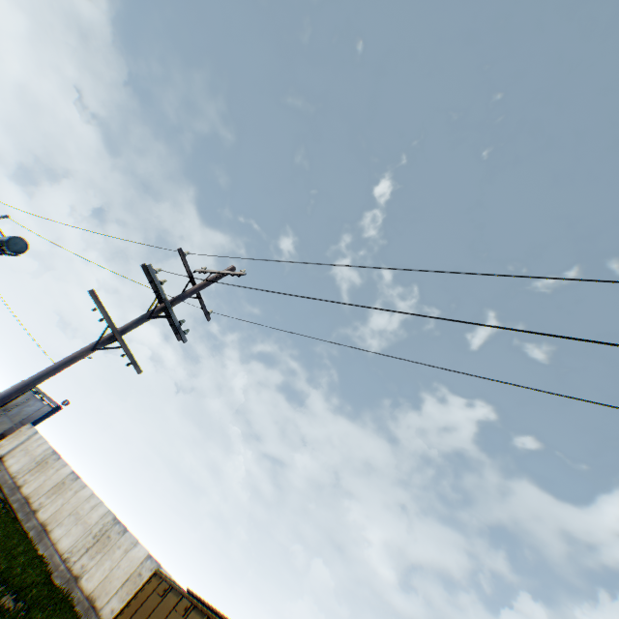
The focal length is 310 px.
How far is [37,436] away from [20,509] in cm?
814

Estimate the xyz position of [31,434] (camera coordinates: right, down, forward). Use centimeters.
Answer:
(-2525, 1138, 2811)

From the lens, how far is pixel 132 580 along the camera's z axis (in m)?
16.1

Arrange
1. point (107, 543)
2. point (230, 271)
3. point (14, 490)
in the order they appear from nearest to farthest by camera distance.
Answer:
point (230, 271), point (107, 543), point (14, 490)

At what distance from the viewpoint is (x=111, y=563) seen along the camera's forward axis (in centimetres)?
1709

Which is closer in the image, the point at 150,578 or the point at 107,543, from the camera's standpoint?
the point at 150,578

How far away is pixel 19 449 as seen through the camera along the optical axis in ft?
87.7

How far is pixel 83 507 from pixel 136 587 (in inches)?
307

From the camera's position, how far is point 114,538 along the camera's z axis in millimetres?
18281

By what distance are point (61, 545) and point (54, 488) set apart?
5.23m

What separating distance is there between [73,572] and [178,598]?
13.1 m

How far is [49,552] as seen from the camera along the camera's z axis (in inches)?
720

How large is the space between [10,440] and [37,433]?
8.14 ft

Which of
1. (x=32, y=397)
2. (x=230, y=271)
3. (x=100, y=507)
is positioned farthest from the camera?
(x=32, y=397)

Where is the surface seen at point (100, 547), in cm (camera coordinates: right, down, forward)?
(-1216, 1384, 1797)

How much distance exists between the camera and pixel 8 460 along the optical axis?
25766 mm

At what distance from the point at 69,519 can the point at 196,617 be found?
17.5 meters

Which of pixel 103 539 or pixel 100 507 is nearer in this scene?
pixel 103 539

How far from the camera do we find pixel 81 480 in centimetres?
2248

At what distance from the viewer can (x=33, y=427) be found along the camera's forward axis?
95.2 ft

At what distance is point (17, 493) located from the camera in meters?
22.5

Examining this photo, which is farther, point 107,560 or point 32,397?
point 32,397

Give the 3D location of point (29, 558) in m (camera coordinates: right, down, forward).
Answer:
(-13.32, 11.85, 14.73)
